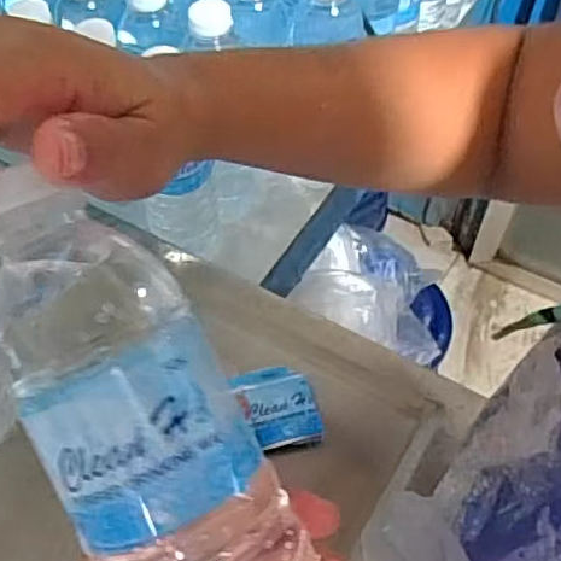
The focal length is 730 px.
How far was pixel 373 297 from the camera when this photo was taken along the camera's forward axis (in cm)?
98.9

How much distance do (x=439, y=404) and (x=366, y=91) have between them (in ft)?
0.90

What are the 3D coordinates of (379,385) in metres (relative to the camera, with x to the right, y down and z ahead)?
(0.070, 0.077, 0.549)

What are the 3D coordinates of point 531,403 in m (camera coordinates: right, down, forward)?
(0.091, 0.045, 0.280)

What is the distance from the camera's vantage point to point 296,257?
2.326 feet

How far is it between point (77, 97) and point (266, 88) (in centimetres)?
11.0

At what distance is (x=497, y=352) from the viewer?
5.198ft

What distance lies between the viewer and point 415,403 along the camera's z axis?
0.54 metres

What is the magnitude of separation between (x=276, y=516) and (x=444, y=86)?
220mm

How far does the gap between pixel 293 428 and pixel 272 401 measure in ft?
0.09

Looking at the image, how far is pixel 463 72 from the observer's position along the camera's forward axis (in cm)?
36.2

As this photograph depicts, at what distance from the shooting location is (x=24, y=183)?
0.657 feet

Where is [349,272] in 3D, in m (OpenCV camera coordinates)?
(0.087, -0.011, 0.983)

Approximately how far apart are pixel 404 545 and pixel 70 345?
0.531ft

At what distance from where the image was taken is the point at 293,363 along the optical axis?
0.56 meters

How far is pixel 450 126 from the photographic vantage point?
14.04 inches

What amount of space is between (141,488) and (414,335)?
3.042ft

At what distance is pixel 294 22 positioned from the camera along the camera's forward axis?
0.62 meters
